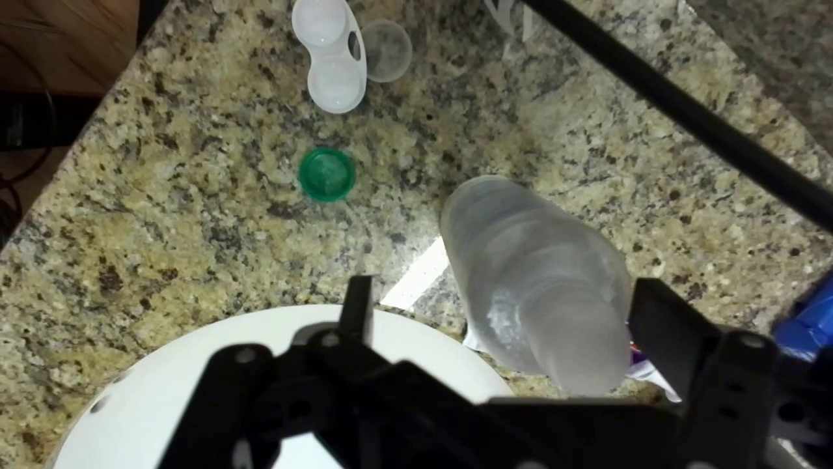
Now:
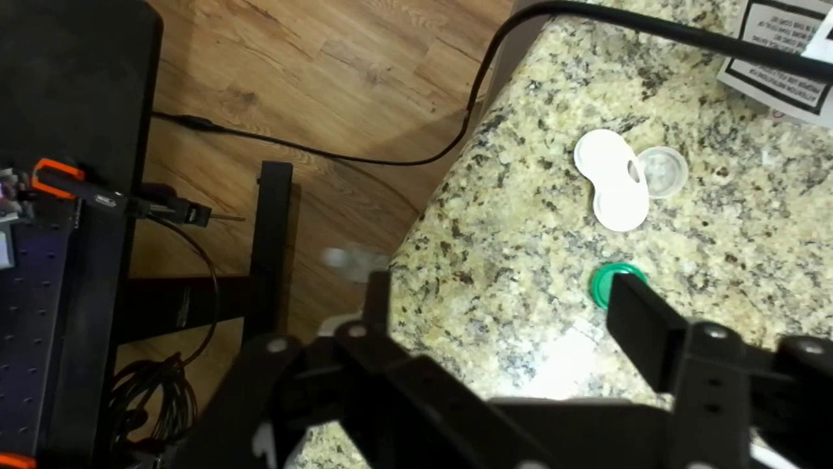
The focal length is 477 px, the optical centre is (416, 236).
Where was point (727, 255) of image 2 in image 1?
[445, 154]
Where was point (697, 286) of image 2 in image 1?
[410, 182]
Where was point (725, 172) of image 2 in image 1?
[461, 62]
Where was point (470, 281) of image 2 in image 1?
[174, 146]
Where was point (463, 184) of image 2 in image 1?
[169, 31]
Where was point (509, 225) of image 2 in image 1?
[220, 89]
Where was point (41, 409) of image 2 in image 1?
out of view
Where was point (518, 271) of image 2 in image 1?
[227, 142]
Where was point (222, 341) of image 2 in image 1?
hidden
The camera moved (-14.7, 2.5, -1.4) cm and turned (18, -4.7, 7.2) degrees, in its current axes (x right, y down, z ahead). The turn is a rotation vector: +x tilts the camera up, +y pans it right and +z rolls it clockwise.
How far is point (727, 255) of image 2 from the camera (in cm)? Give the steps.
In image 1: (445, 154)
Lens distortion: small
With the camera's turn undone = (445, 154) rotated by (-18, 4.7, -7.2) degrees = (483, 299)
Disparity in x = 483 - 727 = -244 px
Pixels from centre = 483 - 416 = 67 px
Depth = (focal length * move right - pixels from centre * move ahead) / disparity = (477 * (-14.7) - 67 * (-1.4)) / (-244) = (-7011.9 - (-93.8)) / (-244) = -6918.1 / (-244) = 28.4 cm
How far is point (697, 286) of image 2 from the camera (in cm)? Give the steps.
In image 1: (410, 182)
Lens distortion: small
With the camera's turn undone = (410, 182) rotated by (-18, 4.7, -7.2) degrees = (452, 332)
Disparity in x = 452 - 697 = -245 px
Pixels from centre = 452 - 416 = 36 px
Depth = (focal length * move right - pixels from centre * move ahead) / disparity = (477 * (-14.7) - 36 * (-1.4)) / (-245) = (-7011.9 - (-50.4)) / (-245) = -6961.5 / (-245) = 28.4 cm
